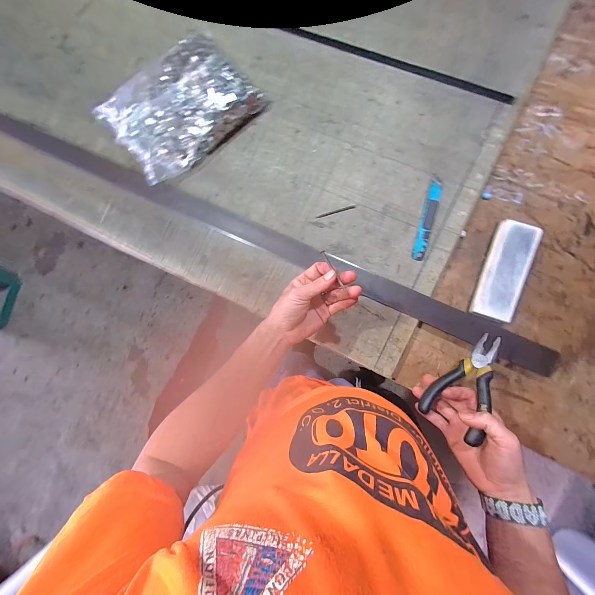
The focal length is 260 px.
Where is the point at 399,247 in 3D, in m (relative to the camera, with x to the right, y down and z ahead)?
(0.196, -0.095, 0.509)

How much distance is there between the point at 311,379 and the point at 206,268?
324 mm

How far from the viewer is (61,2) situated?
652 mm

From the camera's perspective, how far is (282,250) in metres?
0.538

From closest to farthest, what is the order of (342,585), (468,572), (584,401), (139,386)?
(342,585)
(468,572)
(584,401)
(139,386)

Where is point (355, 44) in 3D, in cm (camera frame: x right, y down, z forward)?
(12.1, -52.5, 55.0)

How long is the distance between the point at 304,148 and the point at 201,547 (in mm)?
605

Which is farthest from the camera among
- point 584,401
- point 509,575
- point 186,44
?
point 186,44

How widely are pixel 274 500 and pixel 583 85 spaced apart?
843 mm

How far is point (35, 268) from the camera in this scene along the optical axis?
156.3 centimetres

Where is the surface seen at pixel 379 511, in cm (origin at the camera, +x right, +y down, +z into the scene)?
(6.2, 16.2, 20.0)

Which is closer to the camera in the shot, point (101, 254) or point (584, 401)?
point (584, 401)

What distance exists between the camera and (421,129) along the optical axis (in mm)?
515

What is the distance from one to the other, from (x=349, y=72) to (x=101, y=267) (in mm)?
1556

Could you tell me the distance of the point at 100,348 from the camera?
4.895 feet

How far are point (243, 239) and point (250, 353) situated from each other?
0.867 feet

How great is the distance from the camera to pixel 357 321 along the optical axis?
509mm

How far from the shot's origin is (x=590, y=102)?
1.625ft

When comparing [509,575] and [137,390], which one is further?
[137,390]

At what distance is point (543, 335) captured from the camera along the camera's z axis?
490mm

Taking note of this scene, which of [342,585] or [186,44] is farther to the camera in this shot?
[186,44]

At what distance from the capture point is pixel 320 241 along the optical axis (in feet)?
1.732

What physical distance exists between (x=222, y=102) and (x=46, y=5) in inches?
23.16
